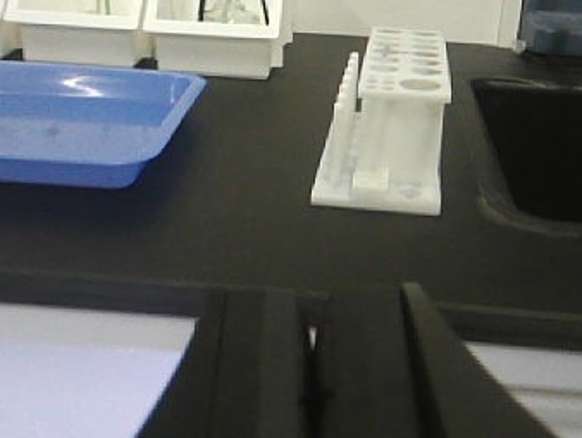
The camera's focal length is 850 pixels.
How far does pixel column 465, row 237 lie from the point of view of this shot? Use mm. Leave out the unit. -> 619
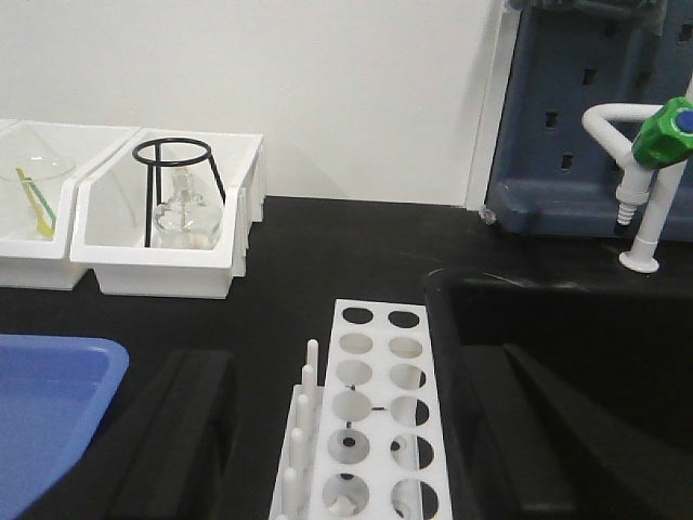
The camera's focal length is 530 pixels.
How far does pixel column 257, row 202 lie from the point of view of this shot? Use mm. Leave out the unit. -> 696
